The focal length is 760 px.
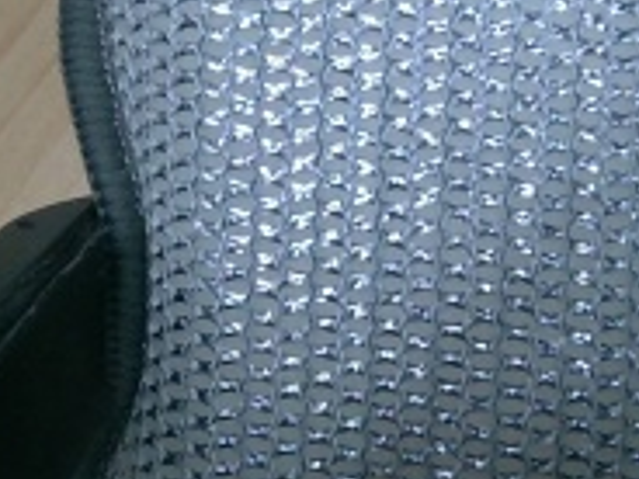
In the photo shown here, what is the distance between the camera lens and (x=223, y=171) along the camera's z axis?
79 mm

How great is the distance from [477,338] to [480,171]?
0.02m

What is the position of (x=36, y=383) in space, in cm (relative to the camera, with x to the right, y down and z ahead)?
(-2.6, 1.3, 7.2)

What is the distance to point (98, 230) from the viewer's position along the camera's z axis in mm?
83

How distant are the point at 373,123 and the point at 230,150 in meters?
0.01

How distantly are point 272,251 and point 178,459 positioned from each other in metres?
0.03

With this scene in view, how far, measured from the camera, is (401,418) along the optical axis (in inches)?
3.13

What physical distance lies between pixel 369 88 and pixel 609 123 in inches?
0.98

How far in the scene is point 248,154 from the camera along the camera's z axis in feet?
0.26

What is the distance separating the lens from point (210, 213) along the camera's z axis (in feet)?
0.26

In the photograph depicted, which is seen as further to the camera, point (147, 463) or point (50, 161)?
point (50, 161)

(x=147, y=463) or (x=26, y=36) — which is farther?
(x=26, y=36)

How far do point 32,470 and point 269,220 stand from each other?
0.106ft

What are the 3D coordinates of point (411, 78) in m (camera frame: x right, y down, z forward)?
(0.009, -0.017, 0.076)

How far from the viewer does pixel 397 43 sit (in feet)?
0.25

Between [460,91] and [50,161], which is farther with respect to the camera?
[50,161]

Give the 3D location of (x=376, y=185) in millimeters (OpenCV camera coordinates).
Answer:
(6, -6, 77)

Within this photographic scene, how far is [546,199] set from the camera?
77 millimetres

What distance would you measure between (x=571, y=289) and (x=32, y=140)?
0.383 ft

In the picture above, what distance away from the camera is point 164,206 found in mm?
81

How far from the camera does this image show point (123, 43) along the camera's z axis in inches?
3.18
